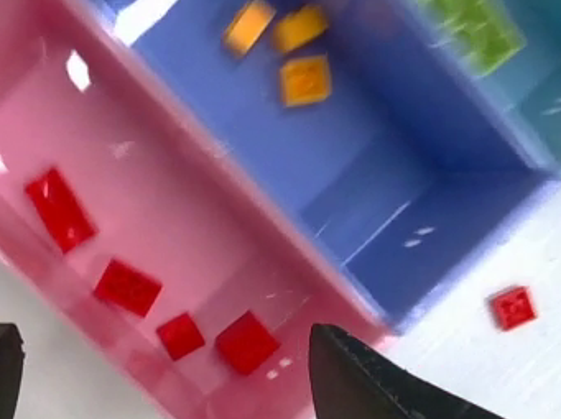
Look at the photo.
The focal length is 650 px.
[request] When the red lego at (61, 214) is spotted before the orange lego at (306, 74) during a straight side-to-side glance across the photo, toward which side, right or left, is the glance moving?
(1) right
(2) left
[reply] (1)
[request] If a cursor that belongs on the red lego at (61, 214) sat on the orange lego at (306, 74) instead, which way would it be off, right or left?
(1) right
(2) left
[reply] (1)
